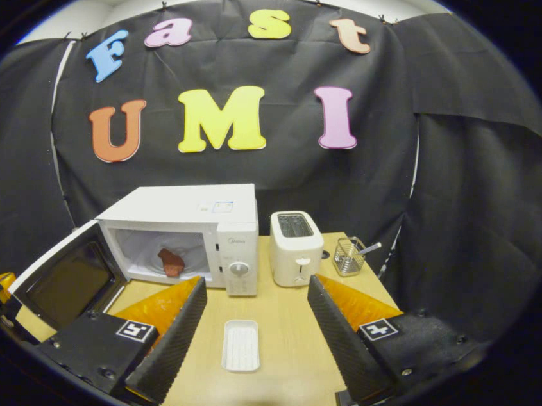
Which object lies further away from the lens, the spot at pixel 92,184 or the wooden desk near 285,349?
The spot at pixel 92,184.
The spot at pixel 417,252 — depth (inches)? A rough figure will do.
33 in.
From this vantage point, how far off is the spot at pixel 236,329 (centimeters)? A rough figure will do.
37 cm.
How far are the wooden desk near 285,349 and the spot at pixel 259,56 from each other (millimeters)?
1127 mm.
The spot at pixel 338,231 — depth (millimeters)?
954 mm.
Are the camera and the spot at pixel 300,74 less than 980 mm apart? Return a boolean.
True
